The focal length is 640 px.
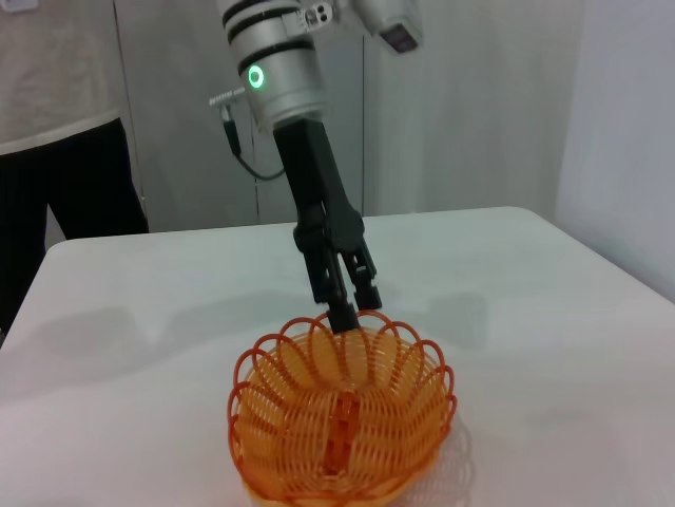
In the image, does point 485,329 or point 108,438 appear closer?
point 108,438

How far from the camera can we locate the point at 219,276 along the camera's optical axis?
663mm

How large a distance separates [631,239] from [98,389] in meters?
0.580

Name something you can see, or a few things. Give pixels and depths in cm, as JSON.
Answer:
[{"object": "basket", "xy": [343, 417], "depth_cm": 43.4}]

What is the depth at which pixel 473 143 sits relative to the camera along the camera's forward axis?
137.6 centimetres

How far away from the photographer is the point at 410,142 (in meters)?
1.742

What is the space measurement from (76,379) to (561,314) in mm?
428

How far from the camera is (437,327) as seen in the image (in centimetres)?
57.8

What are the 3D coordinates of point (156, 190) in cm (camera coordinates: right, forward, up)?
(-61.4, 209.3, 21.1)

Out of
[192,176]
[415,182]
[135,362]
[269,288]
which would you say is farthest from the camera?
[192,176]

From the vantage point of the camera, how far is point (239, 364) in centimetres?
48.3

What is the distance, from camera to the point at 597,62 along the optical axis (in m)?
0.769

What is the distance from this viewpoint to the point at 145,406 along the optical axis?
46.6 centimetres

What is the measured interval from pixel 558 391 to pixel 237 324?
0.903 ft

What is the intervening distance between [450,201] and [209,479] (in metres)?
1.208

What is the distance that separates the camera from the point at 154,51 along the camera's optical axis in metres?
1.905

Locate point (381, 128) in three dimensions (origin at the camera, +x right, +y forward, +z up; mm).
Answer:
(113, 1972, 392)

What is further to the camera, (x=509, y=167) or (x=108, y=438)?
(x=509, y=167)
